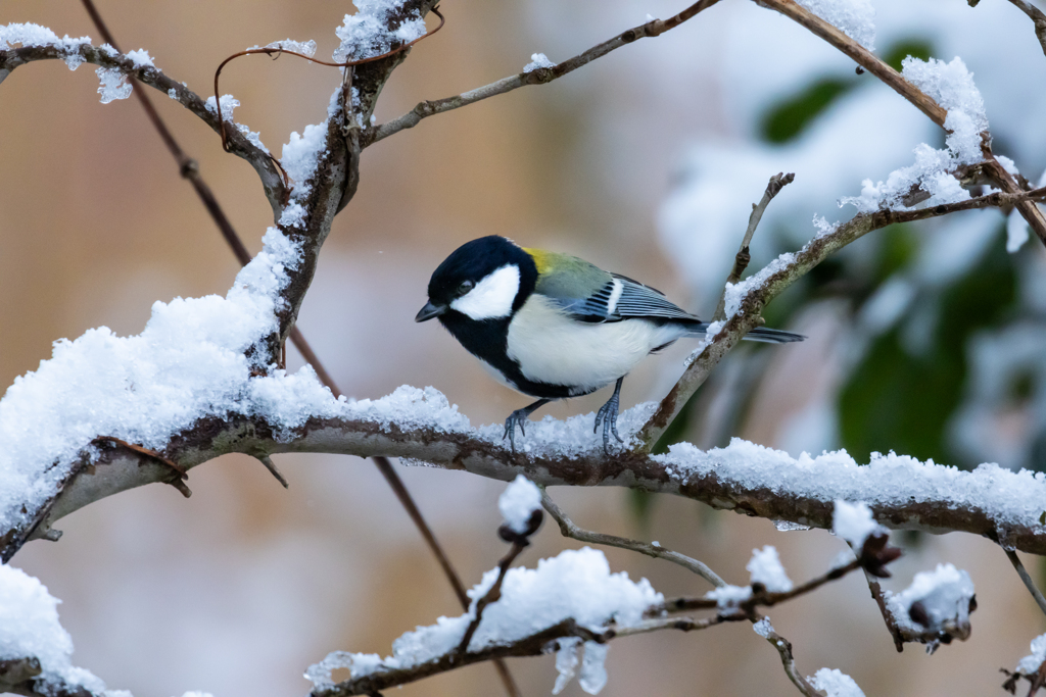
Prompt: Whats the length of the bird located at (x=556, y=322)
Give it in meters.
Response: 0.132 m.

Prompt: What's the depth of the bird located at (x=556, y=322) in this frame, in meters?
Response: 0.414 m.

